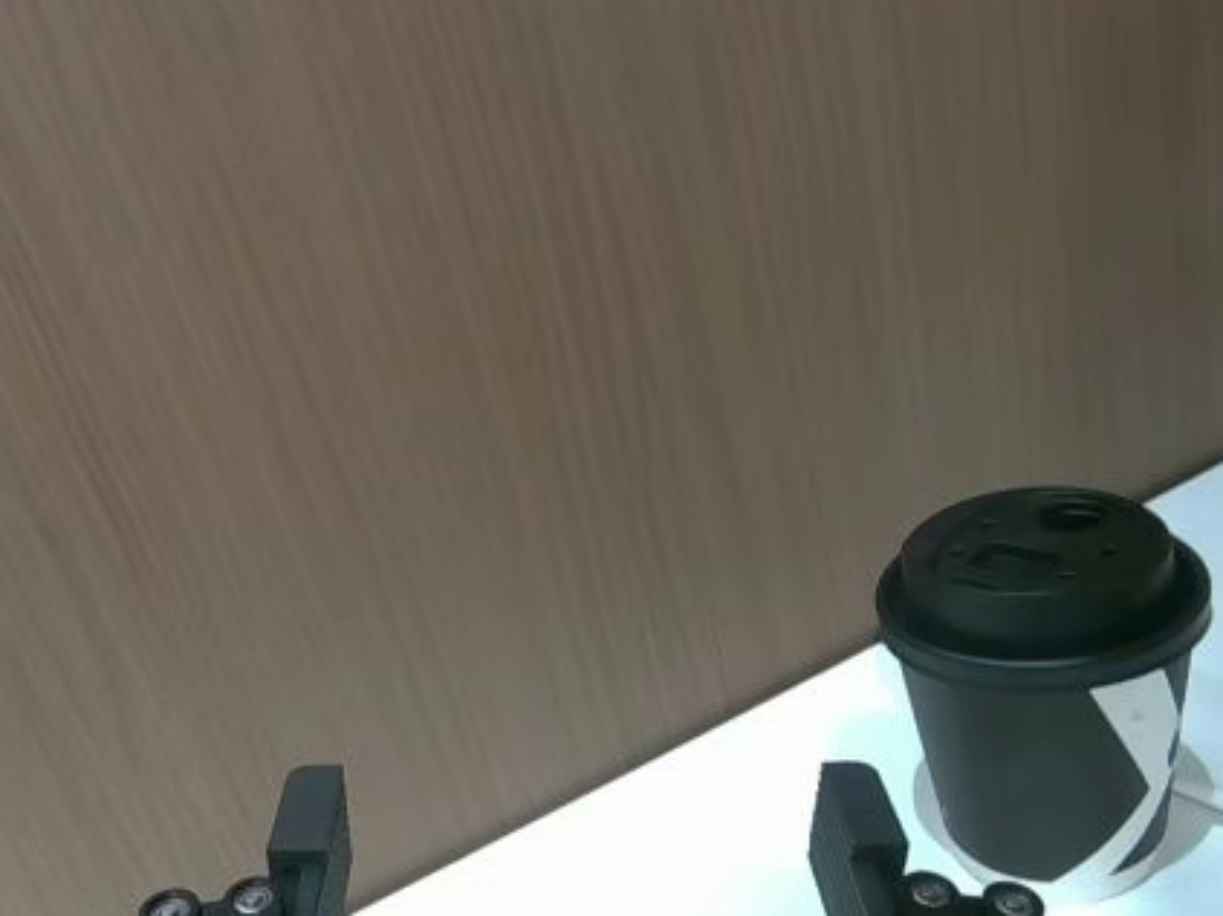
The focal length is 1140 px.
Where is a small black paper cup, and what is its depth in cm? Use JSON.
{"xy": [1045, 692], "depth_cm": 29.4}
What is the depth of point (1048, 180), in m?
0.464
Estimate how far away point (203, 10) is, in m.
0.318
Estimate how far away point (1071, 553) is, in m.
0.310
